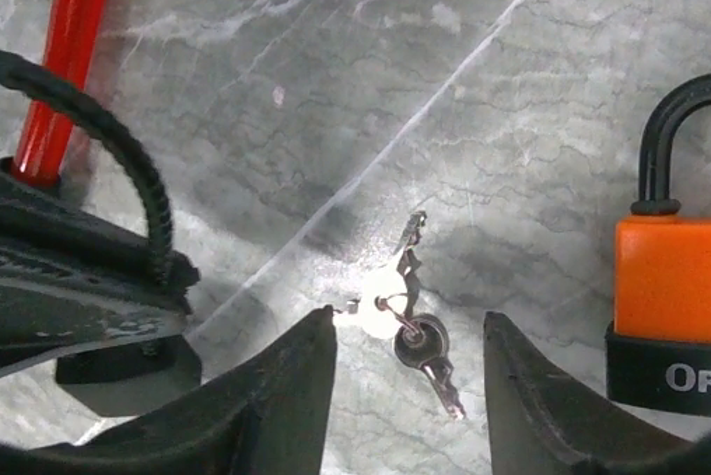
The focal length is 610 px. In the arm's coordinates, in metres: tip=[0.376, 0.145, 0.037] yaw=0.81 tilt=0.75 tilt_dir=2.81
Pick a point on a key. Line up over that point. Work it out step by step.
Key: at (421, 349)
Spot straight below the gripper: (442, 298)
Gap right in the picture ≈ -0.006 m
Gap up in the picture ≈ -0.017 m
Picture right, in the arm's axes = (cos(yaw), sin(yaw)) = (cos(0.81), sin(0.81)) = (0.689, 0.724)
Picture up, in the arm's axes = (-sin(yaw), cos(yaw)) = (-0.724, 0.689)
Move = gap right × picture right + gap up × picture up = -0.006 × (0.689, 0.724) + (-0.017) × (-0.724, 0.689) = (0.008, -0.016) m
New position = tip + move = (0.376, 0.145) + (0.008, -0.016) = (0.384, 0.129) m
Length of the move = √(0.008² + (-0.016)²) = 0.018 m
Already lined up (within 0.02 m)? 0.018 < 0.02, so yes
